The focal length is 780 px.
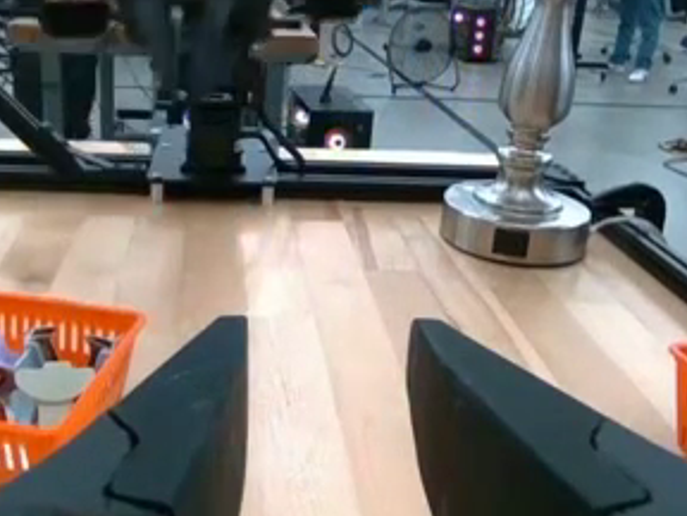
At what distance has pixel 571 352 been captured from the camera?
0.530 m

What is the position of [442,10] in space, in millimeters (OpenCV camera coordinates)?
(562, -1428, 4504)

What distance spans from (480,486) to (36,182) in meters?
0.727

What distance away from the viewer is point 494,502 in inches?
3.11

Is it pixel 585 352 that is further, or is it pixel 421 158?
pixel 421 158

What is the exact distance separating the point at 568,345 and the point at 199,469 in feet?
1.641

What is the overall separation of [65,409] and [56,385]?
0.013 meters

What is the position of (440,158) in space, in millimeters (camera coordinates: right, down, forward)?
(102, -107, 849)

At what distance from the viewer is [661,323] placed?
58.5 centimetres

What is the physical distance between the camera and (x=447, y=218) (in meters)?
0.697

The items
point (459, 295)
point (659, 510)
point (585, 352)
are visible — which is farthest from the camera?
point (459, 295)

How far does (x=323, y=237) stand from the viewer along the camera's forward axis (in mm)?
681

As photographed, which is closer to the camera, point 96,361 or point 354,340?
point 96,361

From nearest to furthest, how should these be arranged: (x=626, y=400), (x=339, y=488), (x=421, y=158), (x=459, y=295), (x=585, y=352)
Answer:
(x=339, y=488) < (x=626, y=400) < (x=585, y=352) < (x=459, y=295) < (x=421, y=158)

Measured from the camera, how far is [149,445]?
2.71 inches

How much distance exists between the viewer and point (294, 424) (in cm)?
42.7

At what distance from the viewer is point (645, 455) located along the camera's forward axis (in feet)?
0.233

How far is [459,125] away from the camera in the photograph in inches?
149.37

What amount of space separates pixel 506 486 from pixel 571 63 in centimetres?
64.2

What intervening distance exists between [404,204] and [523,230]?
158 mm

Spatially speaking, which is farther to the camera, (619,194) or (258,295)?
(619,194)

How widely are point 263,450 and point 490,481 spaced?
1.100 ft

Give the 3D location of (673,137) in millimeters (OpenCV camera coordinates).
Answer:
(1793, -664, 4407)
